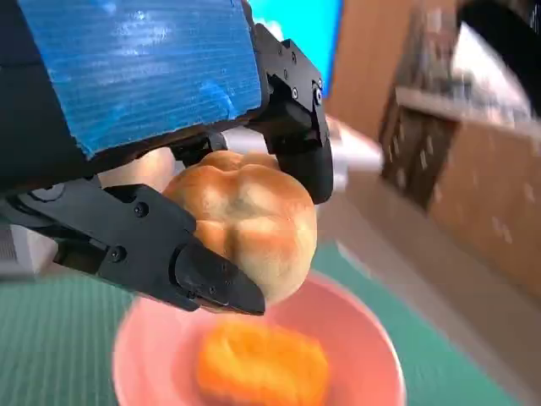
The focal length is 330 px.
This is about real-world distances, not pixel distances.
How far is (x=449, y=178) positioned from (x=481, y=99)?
0.631 metres

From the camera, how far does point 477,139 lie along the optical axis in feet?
7.977

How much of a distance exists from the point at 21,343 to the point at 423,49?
3537 millimetres

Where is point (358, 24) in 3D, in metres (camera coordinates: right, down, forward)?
(0.806, -1.624, 2.965)

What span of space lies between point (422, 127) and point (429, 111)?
0.150m

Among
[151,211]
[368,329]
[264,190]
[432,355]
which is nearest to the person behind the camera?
[151,211]

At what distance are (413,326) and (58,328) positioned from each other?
0.401 metres

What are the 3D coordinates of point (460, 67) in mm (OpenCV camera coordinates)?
(1569, -1133, 2699)

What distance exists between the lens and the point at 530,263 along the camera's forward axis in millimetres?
1988

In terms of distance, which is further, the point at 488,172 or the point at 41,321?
the point at 488,172

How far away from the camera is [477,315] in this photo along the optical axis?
1763mm

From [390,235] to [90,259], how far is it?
2611 millimetres

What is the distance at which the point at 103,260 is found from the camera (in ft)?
0.241

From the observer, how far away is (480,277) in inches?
83.66

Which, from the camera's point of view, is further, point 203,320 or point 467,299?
point 467,299

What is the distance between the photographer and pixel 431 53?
9.608ft

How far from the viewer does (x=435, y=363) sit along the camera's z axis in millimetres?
361

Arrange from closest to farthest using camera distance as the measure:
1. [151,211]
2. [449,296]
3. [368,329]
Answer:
[151,211]
[368,329]
[449,296]

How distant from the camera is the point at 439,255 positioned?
7.626 ft

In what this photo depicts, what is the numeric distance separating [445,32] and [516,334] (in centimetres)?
242.9

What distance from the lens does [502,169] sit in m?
2.214

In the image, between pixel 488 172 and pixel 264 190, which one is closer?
pixel 264 190

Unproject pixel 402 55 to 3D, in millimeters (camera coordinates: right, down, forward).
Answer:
(1283, -1441, 3167)
